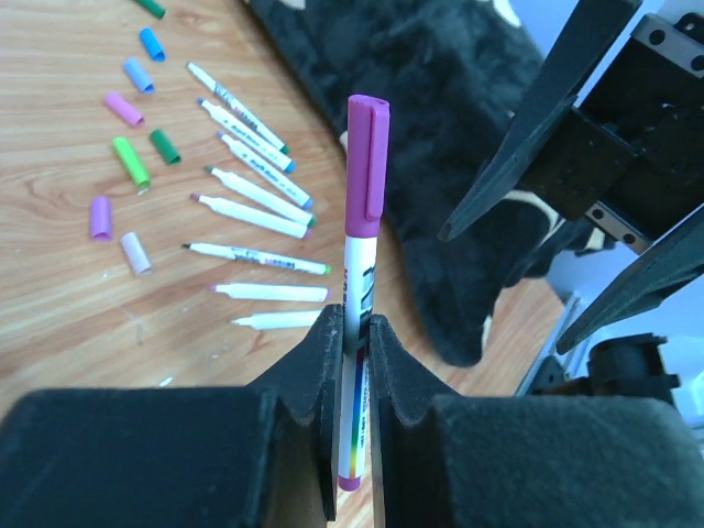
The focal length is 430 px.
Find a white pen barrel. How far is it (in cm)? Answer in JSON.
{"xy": [238, 290], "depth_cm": 33.7}
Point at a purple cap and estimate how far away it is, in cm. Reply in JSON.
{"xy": [367, 112], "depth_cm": 11.2}
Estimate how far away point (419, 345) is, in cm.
44.1
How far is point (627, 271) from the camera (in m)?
0.19
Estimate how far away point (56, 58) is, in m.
0.34
